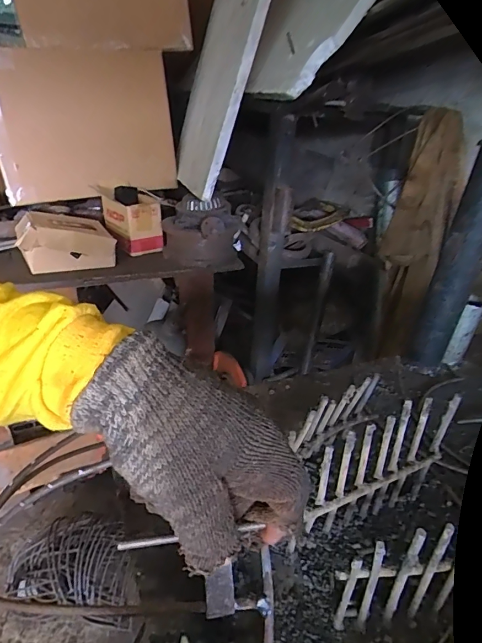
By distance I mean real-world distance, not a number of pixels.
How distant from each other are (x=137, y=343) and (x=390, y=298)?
1032 millimetres

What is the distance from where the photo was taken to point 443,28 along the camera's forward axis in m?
0.75

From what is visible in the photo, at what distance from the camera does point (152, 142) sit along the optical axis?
1393 mm

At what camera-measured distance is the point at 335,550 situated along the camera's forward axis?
0.35 m

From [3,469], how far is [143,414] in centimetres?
122.1

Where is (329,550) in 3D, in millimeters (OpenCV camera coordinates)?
(74, 191, 346)

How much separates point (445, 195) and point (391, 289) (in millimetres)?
276

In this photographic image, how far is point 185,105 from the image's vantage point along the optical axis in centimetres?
143.2

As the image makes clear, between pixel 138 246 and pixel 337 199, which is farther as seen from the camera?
pixel 337 199

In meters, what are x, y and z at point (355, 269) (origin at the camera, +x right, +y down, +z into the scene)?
(0.340, -0.152, 1.231)

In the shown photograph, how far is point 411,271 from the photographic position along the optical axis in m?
1.02

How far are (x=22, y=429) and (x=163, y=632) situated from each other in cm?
120.7

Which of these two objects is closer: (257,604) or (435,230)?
(257,604)

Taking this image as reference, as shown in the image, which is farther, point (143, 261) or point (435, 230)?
point (143, 261)

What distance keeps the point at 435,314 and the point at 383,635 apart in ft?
1.19

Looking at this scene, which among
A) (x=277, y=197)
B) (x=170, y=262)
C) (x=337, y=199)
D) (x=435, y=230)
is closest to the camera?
(x=435, y=230)

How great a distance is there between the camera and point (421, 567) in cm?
28.8

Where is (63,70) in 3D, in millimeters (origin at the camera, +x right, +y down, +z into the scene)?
(-555, -784, 1312)

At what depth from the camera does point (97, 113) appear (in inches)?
54.21

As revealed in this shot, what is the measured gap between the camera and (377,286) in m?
1.20

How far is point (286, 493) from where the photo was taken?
231mm

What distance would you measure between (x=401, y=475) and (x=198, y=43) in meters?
1.36

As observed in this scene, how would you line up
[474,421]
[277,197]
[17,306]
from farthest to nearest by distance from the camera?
[277,197] → [474,421] → [17,306]
